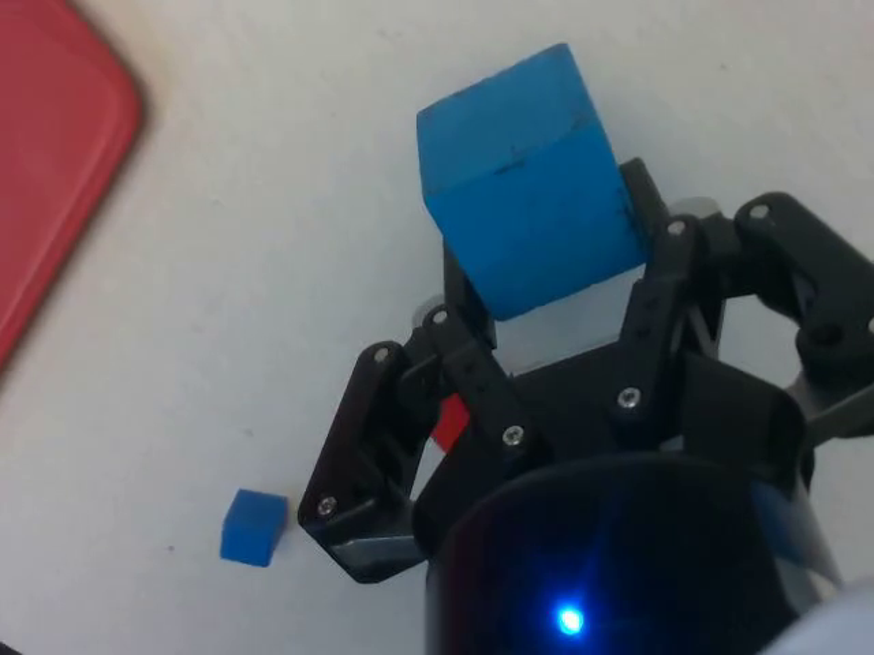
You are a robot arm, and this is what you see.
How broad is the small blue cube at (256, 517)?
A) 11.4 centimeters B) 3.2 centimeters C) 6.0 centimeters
B
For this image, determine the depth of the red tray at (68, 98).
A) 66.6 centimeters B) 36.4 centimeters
B
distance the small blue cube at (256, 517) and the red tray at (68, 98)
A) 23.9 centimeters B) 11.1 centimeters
A
